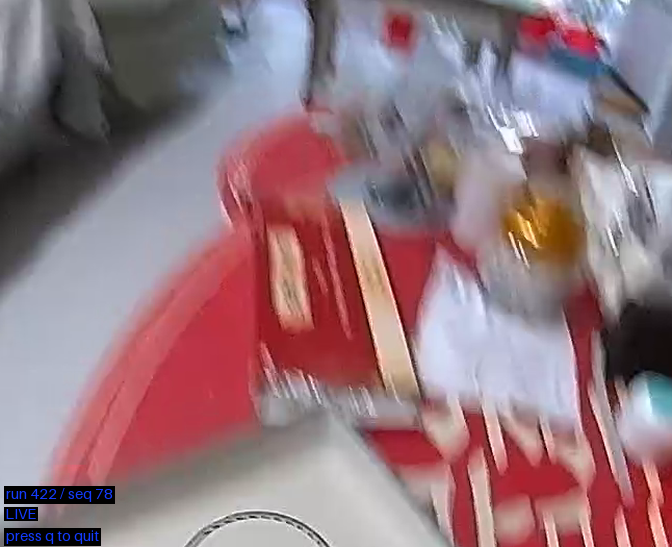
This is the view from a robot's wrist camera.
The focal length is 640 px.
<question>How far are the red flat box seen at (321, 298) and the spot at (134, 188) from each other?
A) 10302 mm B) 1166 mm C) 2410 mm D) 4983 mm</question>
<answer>B) 1166 mm</answer>
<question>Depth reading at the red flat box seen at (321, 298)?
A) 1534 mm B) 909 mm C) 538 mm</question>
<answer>C) 538 mm</answer>
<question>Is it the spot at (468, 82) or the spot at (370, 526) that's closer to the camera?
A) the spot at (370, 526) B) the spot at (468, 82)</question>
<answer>A) the spot at (370, 526)</answer>
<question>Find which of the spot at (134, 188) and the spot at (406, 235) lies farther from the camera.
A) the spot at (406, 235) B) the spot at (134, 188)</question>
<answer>B) the spot at (134, 188)</answer>
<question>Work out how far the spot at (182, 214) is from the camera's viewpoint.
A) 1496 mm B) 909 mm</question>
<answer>A) 1496 mm</answer>
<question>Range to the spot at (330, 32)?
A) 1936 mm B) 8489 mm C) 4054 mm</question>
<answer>A) 1936 mm</answer>
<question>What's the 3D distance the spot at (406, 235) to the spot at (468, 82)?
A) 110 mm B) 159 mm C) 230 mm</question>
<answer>C) 230 mm</answer>
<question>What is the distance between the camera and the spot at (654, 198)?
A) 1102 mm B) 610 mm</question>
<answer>B) 610 mm</answer>
